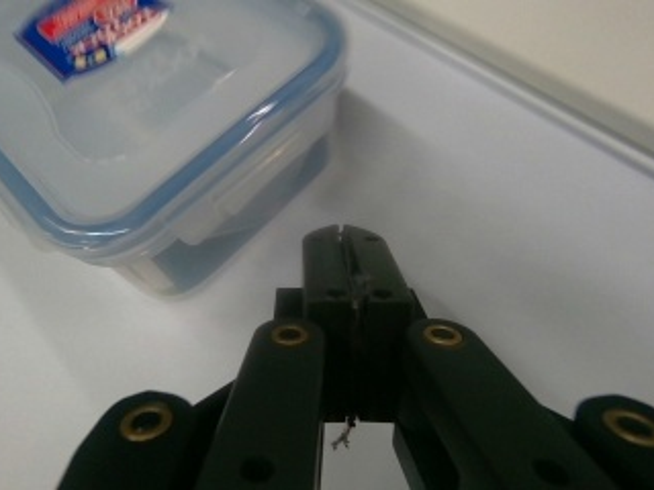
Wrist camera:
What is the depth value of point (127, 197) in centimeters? Around 9.1 centimeters.
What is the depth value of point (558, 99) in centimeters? Around 15.4 centimeters.
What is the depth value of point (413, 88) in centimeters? Around 16.9 centimeters.
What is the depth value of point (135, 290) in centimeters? Around 13.6 centimeters.
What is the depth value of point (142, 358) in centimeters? Around 12.6 centimeters.
